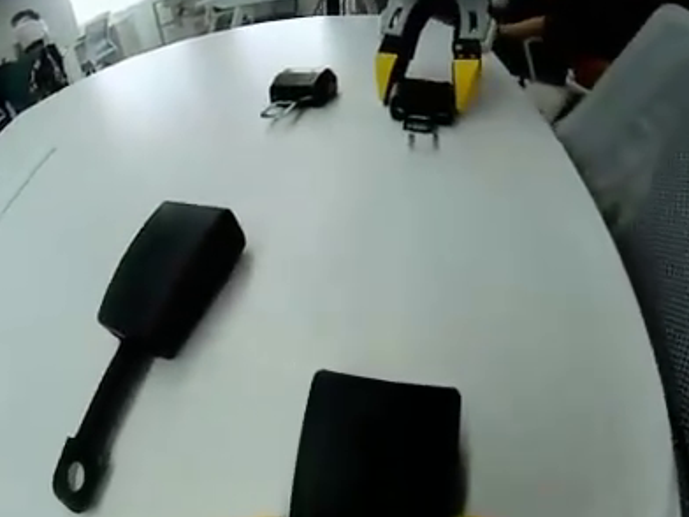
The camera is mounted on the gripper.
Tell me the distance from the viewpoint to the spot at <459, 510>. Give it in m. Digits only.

0.106

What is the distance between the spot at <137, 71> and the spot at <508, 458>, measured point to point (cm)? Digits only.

72.9

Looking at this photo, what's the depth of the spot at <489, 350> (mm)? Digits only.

148

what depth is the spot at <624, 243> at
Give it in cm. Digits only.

20.4

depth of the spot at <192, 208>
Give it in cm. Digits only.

17.8

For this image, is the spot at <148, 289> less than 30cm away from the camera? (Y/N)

Y

